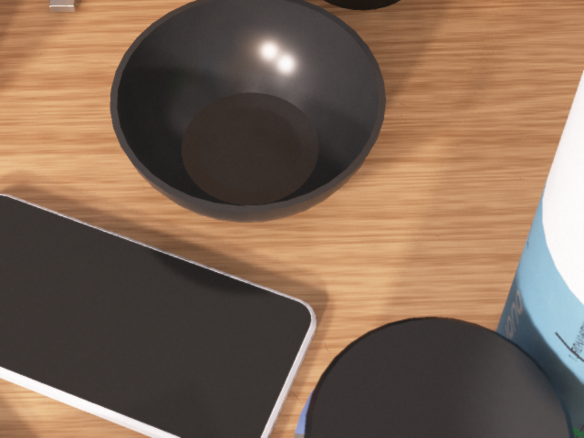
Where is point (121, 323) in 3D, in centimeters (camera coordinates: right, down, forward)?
(-7.0, 4.3, 49.3)

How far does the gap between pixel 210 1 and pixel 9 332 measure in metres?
0.170

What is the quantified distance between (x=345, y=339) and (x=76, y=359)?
4.33 inches

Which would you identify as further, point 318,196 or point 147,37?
point 147,37

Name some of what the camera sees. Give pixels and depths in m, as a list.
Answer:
- bowl [247,107]: 0.556 m

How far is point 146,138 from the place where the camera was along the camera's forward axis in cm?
52.9

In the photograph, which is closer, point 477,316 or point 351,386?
point 351,386

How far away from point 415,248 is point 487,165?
56mm

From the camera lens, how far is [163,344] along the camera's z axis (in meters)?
0.488

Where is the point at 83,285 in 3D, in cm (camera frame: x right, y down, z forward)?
(-8.7, 2.8, 50.2)

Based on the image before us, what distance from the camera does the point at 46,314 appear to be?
495mm

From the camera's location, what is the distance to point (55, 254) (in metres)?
0.510

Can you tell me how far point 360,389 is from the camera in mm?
352

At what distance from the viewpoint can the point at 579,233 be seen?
318 mm

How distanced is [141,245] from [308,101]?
105 mm

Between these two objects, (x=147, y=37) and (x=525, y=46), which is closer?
(x=147, y=37)

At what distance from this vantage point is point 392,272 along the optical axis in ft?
1.692

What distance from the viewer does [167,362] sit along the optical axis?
48.4cm
